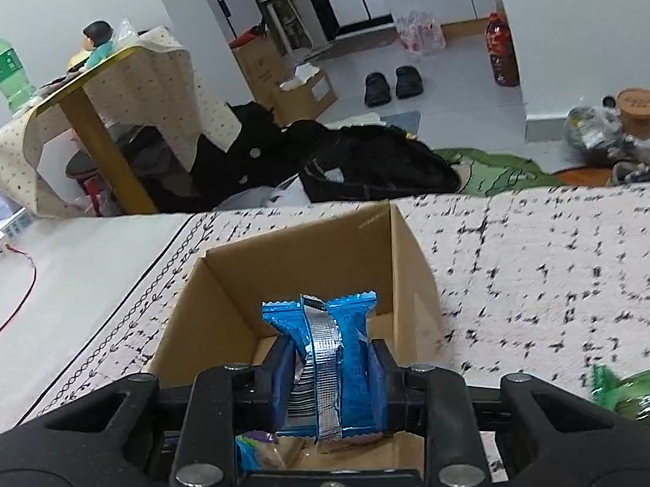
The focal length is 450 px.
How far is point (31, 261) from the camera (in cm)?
78.5
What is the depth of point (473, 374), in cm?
27.1
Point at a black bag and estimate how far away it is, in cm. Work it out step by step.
Pixel: (377, 162)
Edge pixels: (304, 165), (444, 159)
Span in the image = sqrt((444 - 304)^2 + (165 - 159)^2) = 140 px
True span ≈ 36.8 cm
Distance = focal length * true span / span in the image = 450 * 36.8 / 140 = 118.3 cm
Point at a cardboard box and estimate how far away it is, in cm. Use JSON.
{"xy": [367, 248], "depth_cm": 30.5}
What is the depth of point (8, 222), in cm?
95.9
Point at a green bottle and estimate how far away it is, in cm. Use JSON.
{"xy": [2, 60], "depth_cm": 75.5}
